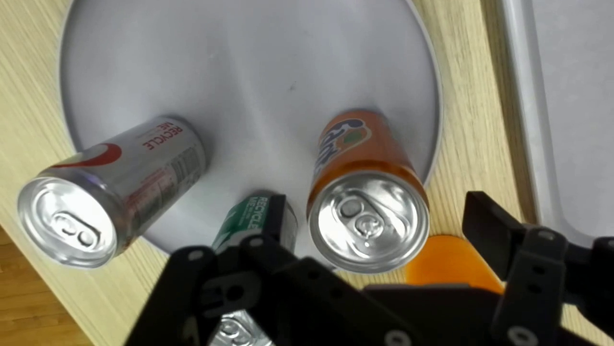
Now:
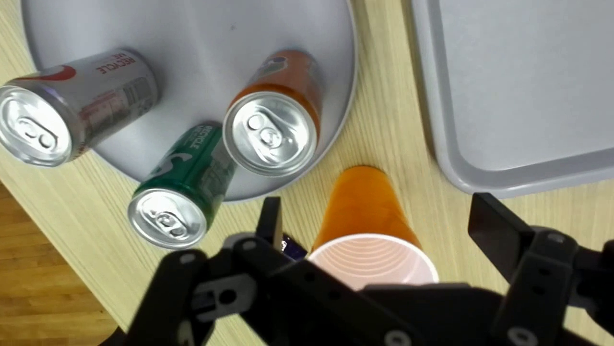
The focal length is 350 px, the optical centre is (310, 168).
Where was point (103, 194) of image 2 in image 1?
[139, 273]
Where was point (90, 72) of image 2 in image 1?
[137, 149]
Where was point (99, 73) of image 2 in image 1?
[146, 150]
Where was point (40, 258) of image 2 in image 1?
[61, 316]
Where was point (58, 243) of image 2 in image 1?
[86, 328]
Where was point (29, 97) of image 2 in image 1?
[66, 187]
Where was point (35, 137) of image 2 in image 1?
[74, 234]
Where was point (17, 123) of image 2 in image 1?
[54, 219]
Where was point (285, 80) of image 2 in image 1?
[381, 153]
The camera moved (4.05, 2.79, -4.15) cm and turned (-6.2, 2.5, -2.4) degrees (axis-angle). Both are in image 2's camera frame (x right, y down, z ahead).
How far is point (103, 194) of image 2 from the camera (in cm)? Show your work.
Same point in image 1: (139, 273)
Lens distortion: small
Corrected for the turn = (139, 273) rotated by (6.2, -2.5, 2.4) degrees = (121, 227)
Disparity in y = 227 - 194 = 33 px
Pixels from centre = 227 - 168 = 59 px
Depth = (focal length * move down - pixels from centre * move ahead) / disparity = (350 * 2.79 - 59 * (-4.15)) / 33 = (976.5 - (-244.85)) / 33 = 1221.35 / 33 = 37.0 cm
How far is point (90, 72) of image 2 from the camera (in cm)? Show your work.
Same point in image 1: (137, 149)
Lens distortion: small
Corrected for the turn = (137, 149) rotated by (6.2, -2.5, 2.4) degrees = (117, 102)
Disparity in y = 102 - 72 = 30 px
Pixels from centre = 102 - 168 = -66 px
Depth = (focal length * move down - pixels from centre * move ahead) / disparity = (350 * 2.79 - (-66) * (-4.15)) / 30 = (976.5 - 273.9) / 30 = 702.6 / 30 = 23.4 cm
